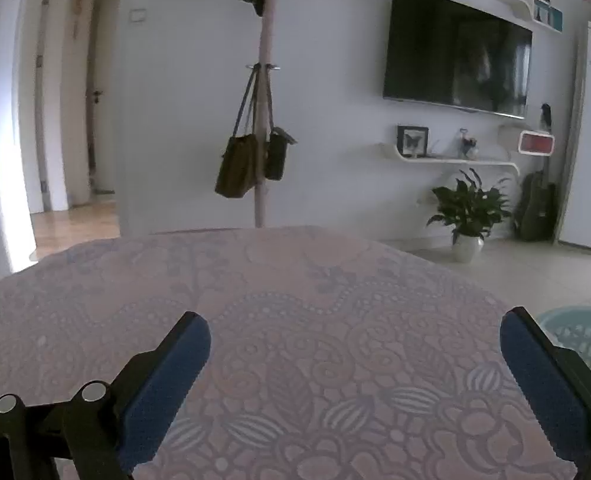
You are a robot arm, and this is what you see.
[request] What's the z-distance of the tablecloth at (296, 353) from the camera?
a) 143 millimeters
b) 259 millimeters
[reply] b
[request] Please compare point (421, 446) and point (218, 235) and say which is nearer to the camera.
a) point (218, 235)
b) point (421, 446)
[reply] b
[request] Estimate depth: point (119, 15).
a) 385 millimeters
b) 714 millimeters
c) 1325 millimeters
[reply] c
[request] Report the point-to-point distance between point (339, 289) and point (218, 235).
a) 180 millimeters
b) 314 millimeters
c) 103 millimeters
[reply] a
